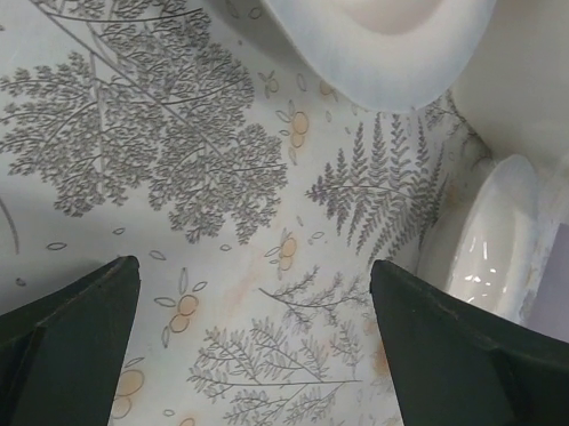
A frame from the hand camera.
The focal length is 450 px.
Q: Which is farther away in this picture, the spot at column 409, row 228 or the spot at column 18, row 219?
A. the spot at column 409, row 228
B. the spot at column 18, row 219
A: A.
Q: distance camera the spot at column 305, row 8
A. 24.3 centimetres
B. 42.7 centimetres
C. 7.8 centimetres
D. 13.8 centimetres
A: D.
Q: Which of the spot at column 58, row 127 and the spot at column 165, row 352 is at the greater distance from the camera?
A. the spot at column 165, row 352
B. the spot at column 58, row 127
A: A.
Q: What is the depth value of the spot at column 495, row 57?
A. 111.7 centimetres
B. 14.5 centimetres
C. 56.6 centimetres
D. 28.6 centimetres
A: D.
